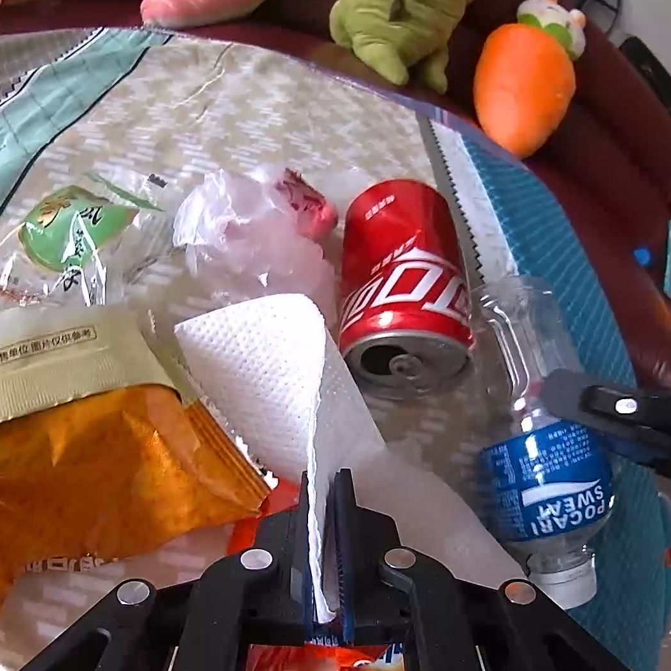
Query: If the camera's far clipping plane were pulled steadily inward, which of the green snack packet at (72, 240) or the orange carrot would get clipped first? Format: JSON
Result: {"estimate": "the orange carrot"}
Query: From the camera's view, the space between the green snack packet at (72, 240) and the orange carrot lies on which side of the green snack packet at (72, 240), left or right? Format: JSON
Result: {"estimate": "right"}
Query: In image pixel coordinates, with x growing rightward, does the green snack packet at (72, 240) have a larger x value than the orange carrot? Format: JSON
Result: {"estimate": "no"}
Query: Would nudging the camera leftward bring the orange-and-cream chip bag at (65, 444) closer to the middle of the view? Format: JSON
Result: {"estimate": "yes"}
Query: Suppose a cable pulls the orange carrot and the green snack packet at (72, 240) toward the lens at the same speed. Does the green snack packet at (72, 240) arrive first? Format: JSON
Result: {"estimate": "yes"}
